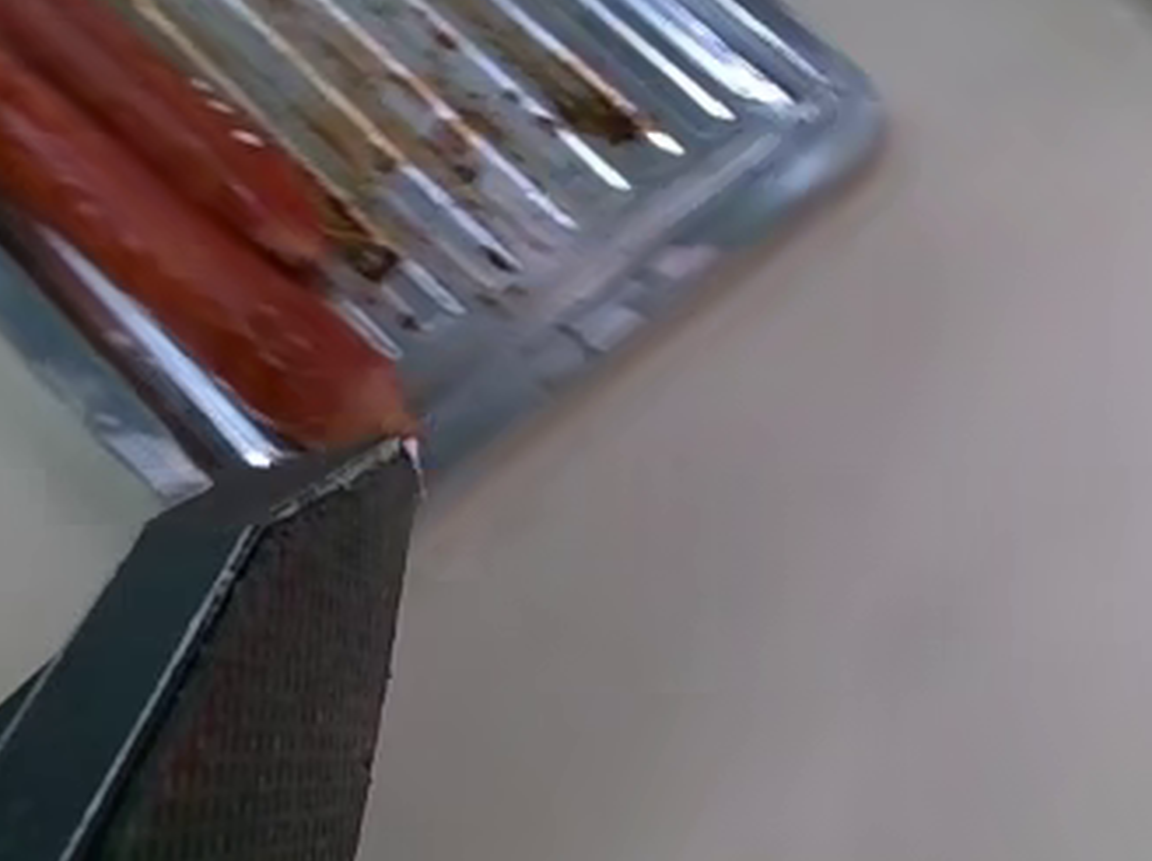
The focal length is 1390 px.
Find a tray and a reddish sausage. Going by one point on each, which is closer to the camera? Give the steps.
Tray: pixel (565, 113), depth ≈ 24.0 cm
Reddish sausage: pixel (271, 341), depth ≈ 19.0 cm
Compare the depths: 19.0 < 24.0
Closer: reddish sausage
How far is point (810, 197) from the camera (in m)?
0.239
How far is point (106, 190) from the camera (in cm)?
20.0
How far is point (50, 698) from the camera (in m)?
0.064
